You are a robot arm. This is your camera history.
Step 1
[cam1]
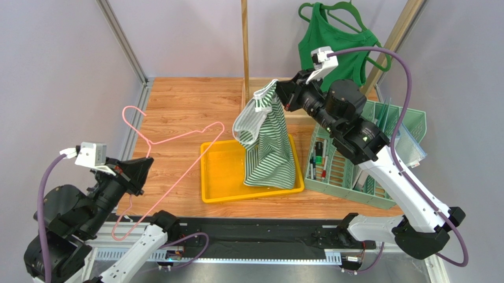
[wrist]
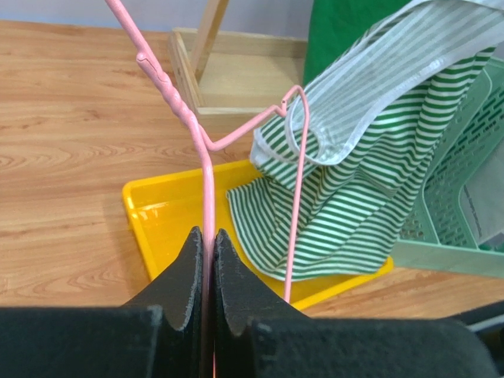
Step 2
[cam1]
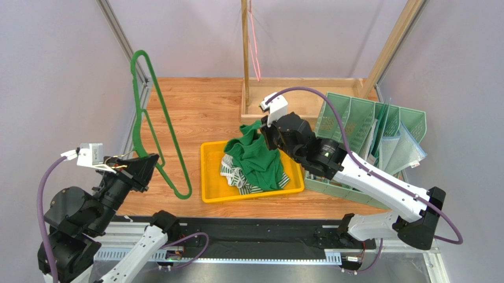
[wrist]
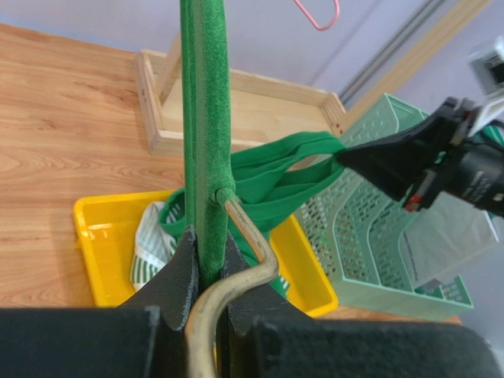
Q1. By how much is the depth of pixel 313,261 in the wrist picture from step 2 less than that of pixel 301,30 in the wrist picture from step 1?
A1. 32.2 cm

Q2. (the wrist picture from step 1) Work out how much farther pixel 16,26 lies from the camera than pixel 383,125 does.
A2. 30.8 cm

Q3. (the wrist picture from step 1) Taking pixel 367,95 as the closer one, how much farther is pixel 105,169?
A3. 24.6 cm

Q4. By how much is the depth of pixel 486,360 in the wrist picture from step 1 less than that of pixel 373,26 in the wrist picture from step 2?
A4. 98.4 cm

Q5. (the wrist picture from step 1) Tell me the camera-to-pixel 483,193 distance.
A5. 69.2 cm

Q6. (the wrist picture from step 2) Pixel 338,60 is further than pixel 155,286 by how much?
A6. 99.1 cm

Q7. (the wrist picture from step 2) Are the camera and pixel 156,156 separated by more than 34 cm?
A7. yep

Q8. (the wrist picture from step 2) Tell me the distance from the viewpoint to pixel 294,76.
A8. 107.7 cm

